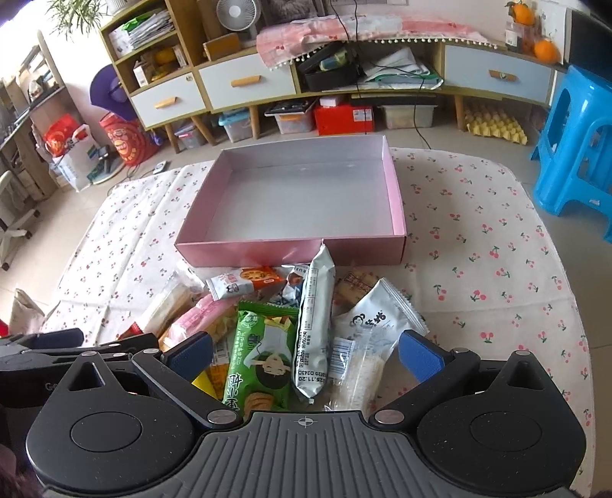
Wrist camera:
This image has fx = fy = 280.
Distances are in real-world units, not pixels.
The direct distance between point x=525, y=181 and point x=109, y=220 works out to 118.7 centimetres.
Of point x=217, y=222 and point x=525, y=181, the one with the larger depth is point x=525, y=181.
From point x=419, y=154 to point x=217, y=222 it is 31.5 centimetres.
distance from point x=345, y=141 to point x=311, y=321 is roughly 27.4 centimetres
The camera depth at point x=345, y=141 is 37.9 centimetres.
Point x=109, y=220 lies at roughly 44.9 centimetres from the camera.
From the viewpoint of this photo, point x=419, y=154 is 39.3 centimetres away.
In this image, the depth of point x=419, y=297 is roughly 26.1 centimetres.
